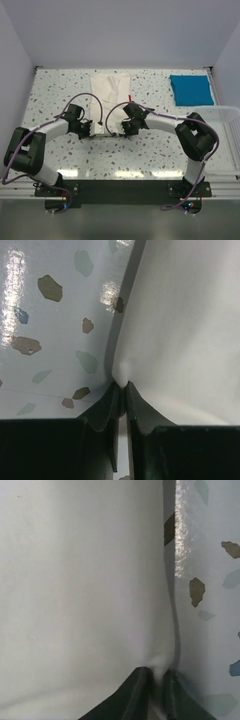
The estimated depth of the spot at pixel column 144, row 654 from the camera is 146 millimetres.
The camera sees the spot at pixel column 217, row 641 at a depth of 138 millimetres.
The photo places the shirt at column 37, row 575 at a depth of 159 millimetres.
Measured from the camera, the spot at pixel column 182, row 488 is 138 millimetres away.
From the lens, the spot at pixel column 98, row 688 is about 158 millimetres away.
